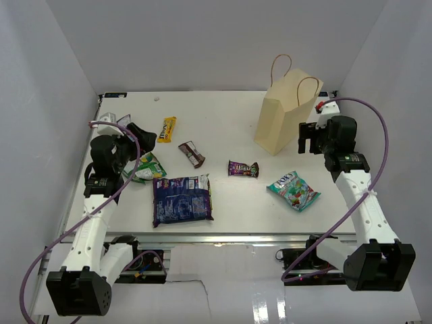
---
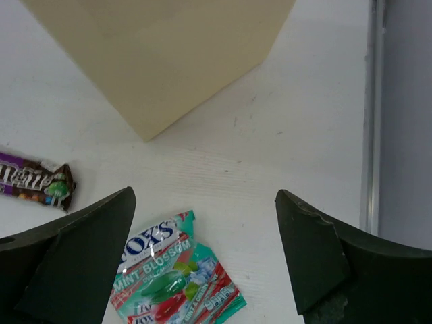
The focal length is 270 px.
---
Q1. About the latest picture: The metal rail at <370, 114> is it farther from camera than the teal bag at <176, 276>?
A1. yes

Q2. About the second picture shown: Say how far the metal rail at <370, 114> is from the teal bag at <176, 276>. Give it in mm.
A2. 358 millimetres

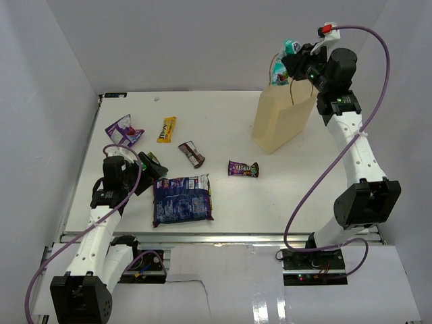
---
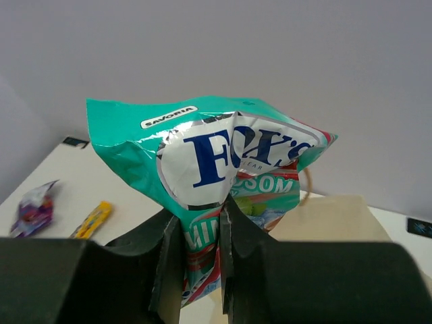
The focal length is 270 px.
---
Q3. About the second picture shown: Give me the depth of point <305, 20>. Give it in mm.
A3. 404 millimetres

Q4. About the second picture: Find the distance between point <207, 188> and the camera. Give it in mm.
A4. 352 millimetres

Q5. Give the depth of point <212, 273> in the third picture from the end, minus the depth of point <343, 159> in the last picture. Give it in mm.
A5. -164 millimetres

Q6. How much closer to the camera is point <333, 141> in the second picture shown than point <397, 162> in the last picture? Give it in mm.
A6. 62 millimetres

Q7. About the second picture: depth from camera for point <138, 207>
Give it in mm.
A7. 341 millimetres

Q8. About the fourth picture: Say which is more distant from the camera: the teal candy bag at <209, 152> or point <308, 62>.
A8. point <308, 62>

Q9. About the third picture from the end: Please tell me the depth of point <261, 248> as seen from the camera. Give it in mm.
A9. 346 millimetres

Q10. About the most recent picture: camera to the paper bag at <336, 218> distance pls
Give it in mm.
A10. 319 millimetres

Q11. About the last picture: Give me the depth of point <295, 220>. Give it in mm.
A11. 338 millimetres

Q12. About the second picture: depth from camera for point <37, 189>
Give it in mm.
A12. 314 millimetres

